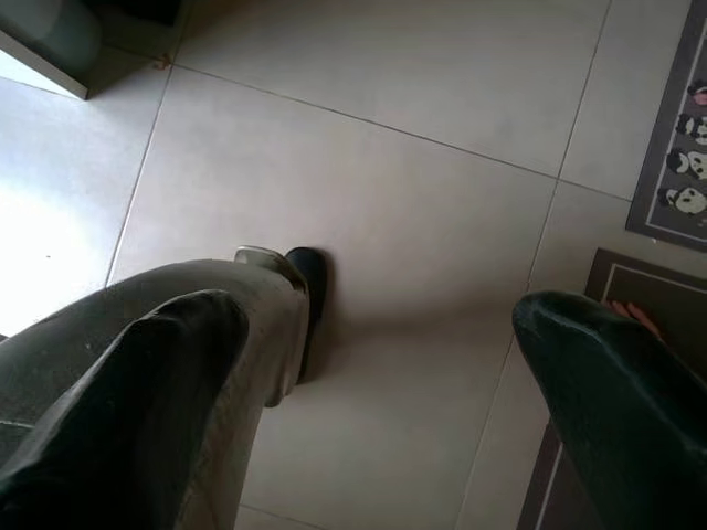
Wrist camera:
[INFO] 3D dist the surface at <658, 277> to the surface at <649, 190>: 4.9 in.
[INFO] the surface at <580, 105> distance to camera: 25.6 in.
[INFO] the surface at <658, 277> depth: 25.1 in.
[INFO] the surface at <426, 415> to the surface at <377, 269> straight line: 8.8 in.
[INFO] the surface at <426, 415>/the surface at <137, 391> farther from lens: The surface at <426, 415>.
[INFO] depth of the surface at <377, 269>: 25.2 in.
[INFO] the surface at <649, 190> depth (from camera): 24.9 in.
[INFO] true distance the surface at <580, 105> to the surface at <123, 160>: 26.4 in.
